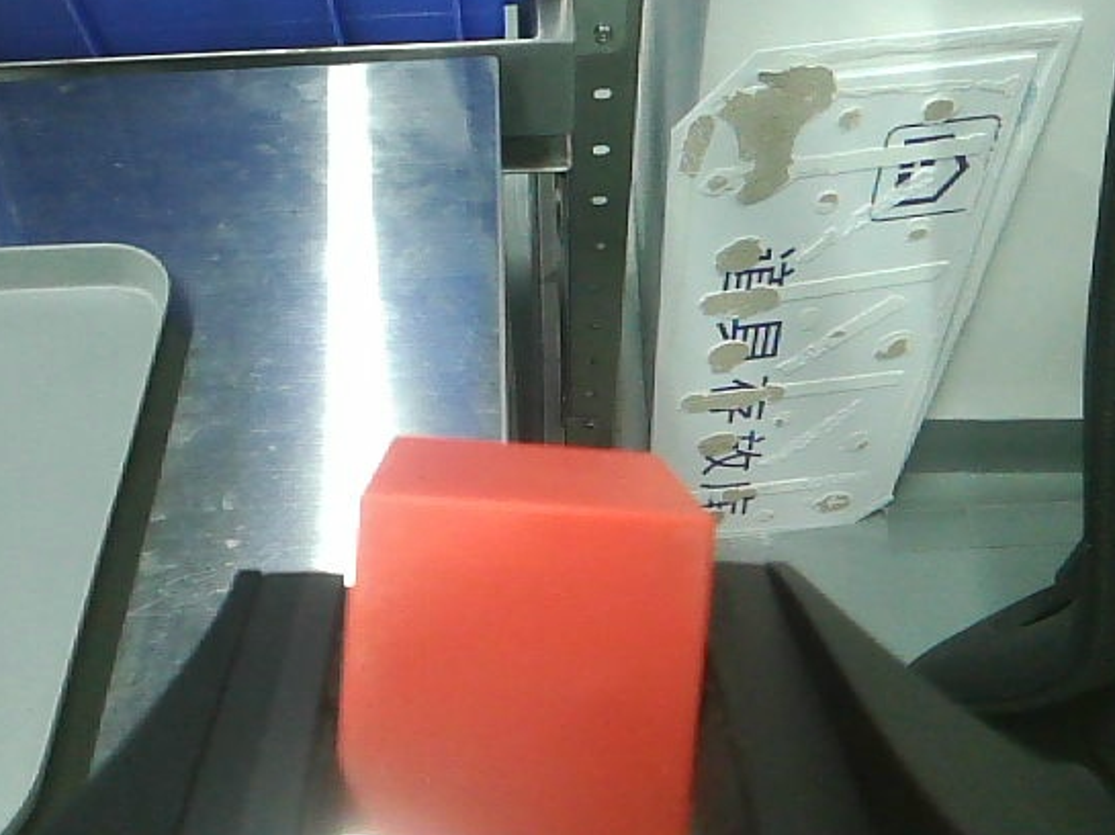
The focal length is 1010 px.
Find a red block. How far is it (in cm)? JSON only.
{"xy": [526, 600], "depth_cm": 9.1}
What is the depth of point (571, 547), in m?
0.09
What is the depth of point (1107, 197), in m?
0.48
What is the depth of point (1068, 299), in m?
0.99
